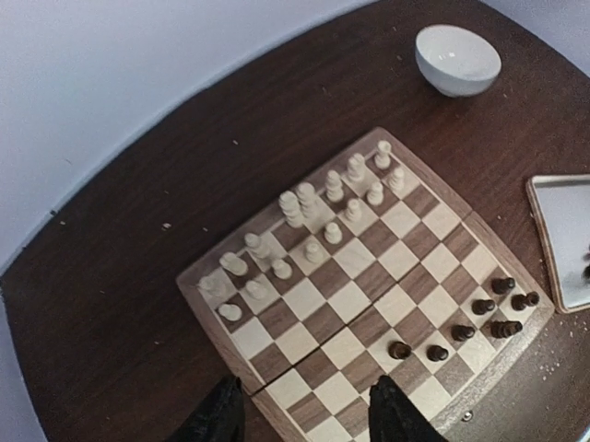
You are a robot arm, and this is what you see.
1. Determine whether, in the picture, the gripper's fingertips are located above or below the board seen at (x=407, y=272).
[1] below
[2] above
1
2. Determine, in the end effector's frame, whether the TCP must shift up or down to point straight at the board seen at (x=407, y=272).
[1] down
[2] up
1
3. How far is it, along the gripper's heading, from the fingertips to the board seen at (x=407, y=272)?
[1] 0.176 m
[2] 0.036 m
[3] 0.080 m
1
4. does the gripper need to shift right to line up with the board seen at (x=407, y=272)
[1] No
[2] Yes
2
